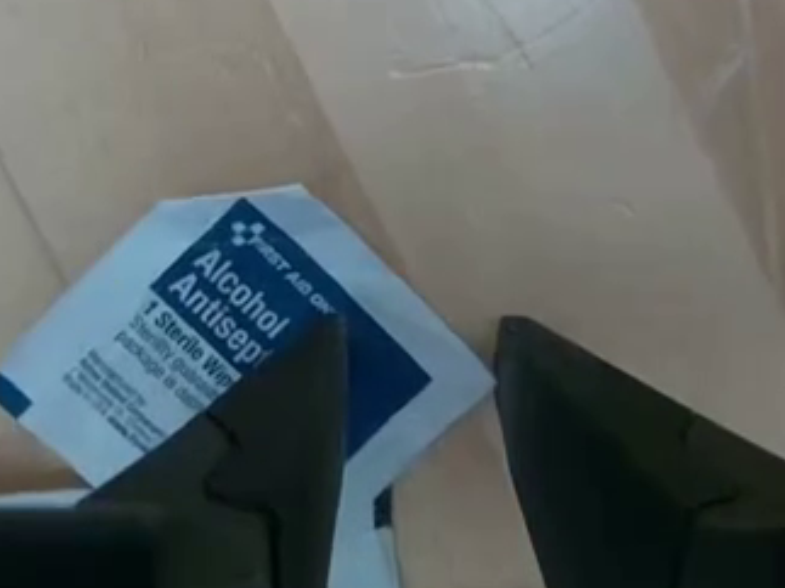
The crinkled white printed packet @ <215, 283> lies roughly 4 cm from the fingertips.
